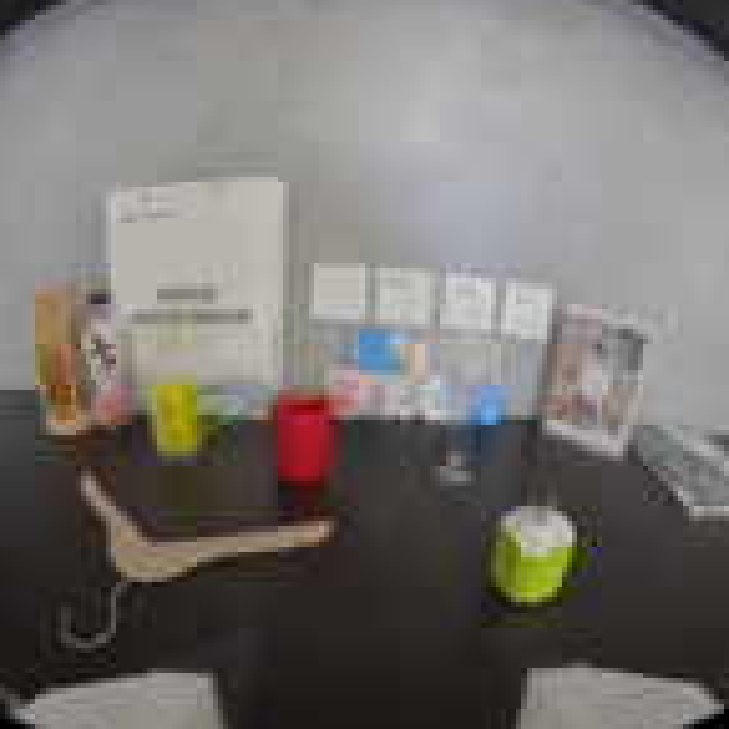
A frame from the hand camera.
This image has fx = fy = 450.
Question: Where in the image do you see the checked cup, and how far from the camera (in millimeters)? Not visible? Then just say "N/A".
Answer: N/A

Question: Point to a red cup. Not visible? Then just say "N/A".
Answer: (301, 437)

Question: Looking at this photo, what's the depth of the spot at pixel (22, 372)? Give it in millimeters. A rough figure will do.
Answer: 714 millimeters

